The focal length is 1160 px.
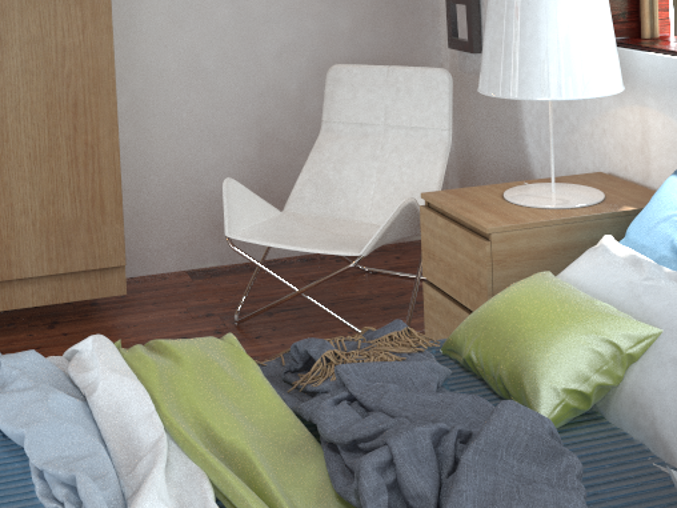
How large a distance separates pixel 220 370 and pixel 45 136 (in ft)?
4.71

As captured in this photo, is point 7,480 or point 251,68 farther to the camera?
point 251,68

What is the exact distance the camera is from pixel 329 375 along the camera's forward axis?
2.57m

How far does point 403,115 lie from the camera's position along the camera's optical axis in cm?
411

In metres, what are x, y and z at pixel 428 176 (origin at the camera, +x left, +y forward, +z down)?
(-0.30, 4.00, -0.26)

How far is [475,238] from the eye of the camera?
3.20 meters

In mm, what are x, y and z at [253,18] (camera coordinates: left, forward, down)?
(323, 4437, -899)

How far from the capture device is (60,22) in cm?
362

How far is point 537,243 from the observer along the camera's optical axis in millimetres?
3191

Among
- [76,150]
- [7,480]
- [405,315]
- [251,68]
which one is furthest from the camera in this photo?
[251,68]

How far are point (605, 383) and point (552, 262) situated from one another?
777mm

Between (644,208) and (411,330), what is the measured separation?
2.43 feet

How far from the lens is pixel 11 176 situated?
146 inches

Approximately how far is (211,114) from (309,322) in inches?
37.7

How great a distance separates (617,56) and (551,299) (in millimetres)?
923

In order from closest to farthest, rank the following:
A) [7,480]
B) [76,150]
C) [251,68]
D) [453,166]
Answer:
1. [7,480]
2. [76,150]
3. [251,68]
4. [453,166]

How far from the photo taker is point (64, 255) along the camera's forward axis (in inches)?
151

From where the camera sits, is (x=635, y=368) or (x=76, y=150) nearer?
(x=635, y=368)

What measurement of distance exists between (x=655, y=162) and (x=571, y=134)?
1.51ft

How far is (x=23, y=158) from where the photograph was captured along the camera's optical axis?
146 inches

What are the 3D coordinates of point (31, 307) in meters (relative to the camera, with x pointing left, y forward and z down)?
(1.10, 4.24, 0.19)

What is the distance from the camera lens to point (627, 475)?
2315mm

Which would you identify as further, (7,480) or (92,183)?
(92,183)
